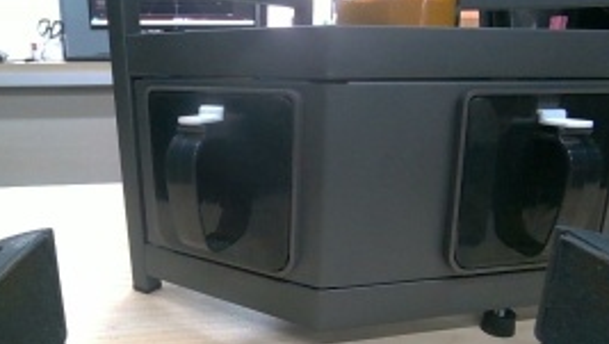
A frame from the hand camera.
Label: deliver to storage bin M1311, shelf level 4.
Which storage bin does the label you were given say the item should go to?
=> The label says it should go to storage bin M1311.
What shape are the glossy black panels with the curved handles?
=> They are roughly square with rounded corners.
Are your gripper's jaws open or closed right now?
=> My gripper's jaws are open.
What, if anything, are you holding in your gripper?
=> I'm not holding anything in my gripper.
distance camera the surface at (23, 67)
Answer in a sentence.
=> The picture puts the surface at (23, 67) at a depth of 53.8 inches.
